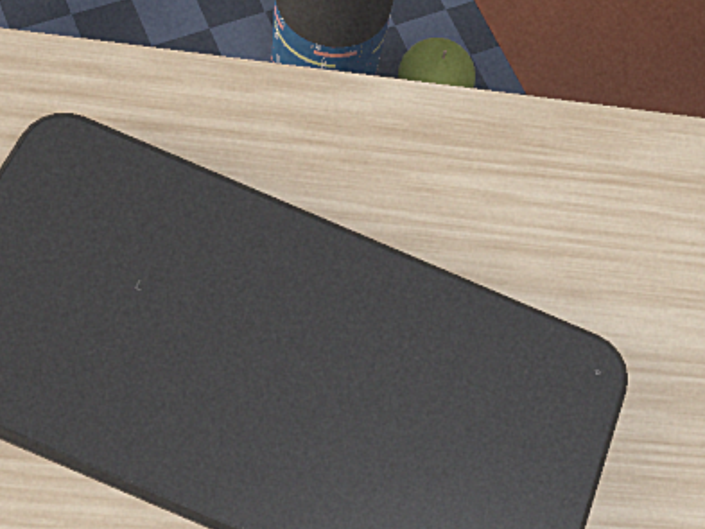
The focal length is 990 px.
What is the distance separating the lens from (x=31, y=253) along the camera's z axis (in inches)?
8.25

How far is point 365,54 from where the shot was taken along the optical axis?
29.58 inches

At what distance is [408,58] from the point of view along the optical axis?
33.62 inches

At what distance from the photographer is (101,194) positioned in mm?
215

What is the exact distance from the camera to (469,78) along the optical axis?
85.1 centimetres

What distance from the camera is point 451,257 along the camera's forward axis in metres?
0.228
